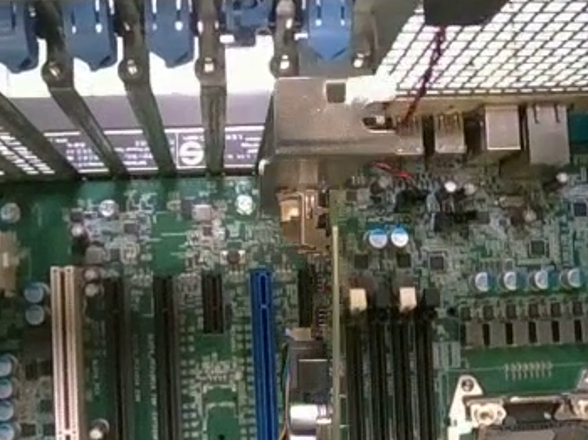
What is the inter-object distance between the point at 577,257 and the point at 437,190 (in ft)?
0.232

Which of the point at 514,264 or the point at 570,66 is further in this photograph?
the point at 514,264

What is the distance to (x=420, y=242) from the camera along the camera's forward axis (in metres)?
0.295

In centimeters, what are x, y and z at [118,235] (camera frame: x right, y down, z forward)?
(-7.6, 0.7, 28.2)

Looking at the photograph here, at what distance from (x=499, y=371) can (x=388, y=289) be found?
0.061 metres

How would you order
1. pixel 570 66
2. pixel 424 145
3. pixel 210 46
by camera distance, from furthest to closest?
pixel 424 145 → pixel 570 66 → pixel 210 46

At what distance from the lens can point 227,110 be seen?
20.8 cm

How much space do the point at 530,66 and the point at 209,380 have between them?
173 mm

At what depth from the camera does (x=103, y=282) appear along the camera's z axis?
0.882 feet

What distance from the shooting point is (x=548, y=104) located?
27.8 centimetres

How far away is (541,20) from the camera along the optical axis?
0.206 m

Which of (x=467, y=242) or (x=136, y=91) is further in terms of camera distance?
(x=467, y=242)

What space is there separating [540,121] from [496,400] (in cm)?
11.7

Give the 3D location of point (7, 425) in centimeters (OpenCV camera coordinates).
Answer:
(-11.7, 8.4, 25.6)

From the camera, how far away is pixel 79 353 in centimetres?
26.7

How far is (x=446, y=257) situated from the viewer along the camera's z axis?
11.63 inches

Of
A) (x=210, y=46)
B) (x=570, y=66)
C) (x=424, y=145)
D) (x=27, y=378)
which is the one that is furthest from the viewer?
(x=424, y=145)

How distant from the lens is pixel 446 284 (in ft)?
0.963

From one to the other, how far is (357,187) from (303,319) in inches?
2.49

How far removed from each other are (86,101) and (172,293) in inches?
4.07

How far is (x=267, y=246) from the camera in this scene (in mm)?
288

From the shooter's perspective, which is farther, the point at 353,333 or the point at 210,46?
the point at 353,333

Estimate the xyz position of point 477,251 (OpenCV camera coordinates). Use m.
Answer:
(0.081, 0.014, 0.298)
